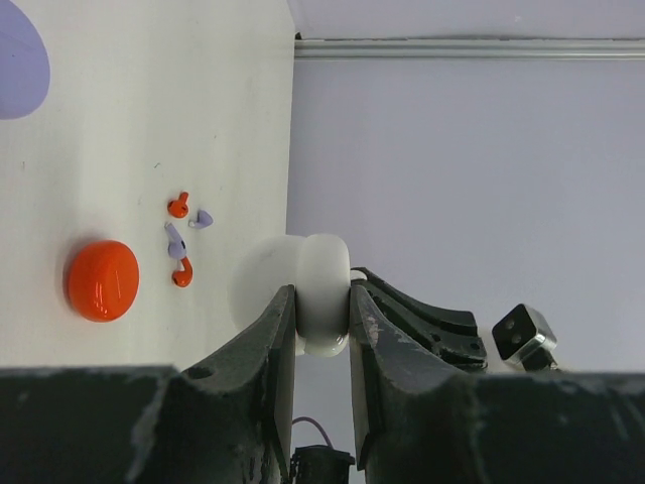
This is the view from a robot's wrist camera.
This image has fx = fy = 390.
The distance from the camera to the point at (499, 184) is 82.3 centimeters.
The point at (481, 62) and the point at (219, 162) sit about 66.7 centimeters from each other.
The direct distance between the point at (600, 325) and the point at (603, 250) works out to 15.3 centimeters.
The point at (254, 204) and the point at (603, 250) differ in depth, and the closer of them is the point at (254, 204).
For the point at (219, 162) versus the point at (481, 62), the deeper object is the point at (481, 62).
